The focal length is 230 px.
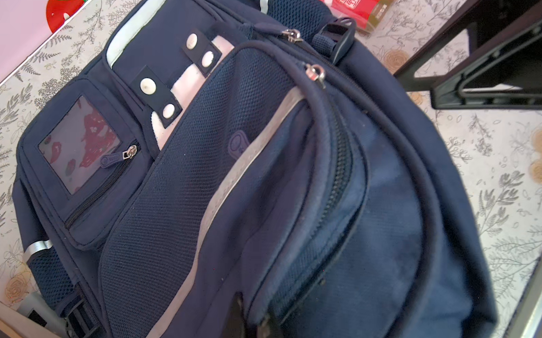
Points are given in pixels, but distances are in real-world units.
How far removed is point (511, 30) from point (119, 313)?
0.317 metres

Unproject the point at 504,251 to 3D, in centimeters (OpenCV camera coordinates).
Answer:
(26.4, 8.8, 28.3)

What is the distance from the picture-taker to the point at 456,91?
14.1cm

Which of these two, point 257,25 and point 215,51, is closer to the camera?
point 257,25

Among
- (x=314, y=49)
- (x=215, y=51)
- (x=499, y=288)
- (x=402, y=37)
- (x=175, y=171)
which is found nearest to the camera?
(x=314, y=49)

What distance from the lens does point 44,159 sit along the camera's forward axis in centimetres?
24.7

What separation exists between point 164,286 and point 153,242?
0.035 m

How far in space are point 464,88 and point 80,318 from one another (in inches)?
14.05

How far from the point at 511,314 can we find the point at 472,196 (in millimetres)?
120

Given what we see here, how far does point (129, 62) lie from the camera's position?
9.84 inches

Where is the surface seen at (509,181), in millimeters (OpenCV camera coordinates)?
(288, 14, 304)

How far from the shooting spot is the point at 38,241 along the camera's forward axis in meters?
0.224

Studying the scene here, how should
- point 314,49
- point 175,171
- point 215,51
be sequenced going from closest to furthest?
1. point 314,49
2. point 175,171
3. point 215,51

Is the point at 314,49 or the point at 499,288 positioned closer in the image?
the point at 314,49

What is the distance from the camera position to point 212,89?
0.568 feet

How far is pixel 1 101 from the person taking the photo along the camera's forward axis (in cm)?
31.7

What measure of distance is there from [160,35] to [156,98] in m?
0.071

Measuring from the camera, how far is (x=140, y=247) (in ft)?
0.619

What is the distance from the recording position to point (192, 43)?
22.5 centimetres

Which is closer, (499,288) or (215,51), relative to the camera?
(215,51)

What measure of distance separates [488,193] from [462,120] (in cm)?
9.1

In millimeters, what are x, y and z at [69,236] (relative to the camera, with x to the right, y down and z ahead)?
(-210, 65, 219)

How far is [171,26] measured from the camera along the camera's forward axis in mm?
244
